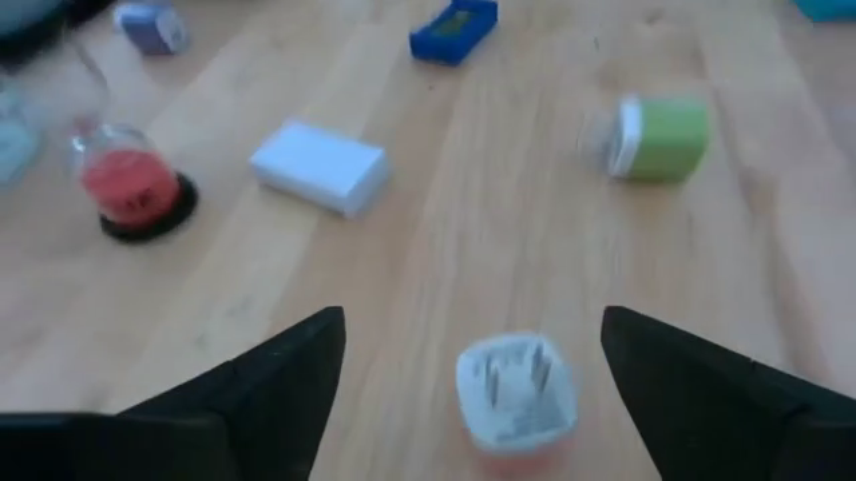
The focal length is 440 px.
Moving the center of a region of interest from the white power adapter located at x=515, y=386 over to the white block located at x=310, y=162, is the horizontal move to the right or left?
Left
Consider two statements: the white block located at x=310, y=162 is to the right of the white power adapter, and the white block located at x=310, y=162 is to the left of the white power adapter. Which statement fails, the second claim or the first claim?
The first claim
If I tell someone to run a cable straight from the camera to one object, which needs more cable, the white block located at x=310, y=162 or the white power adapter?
The white block
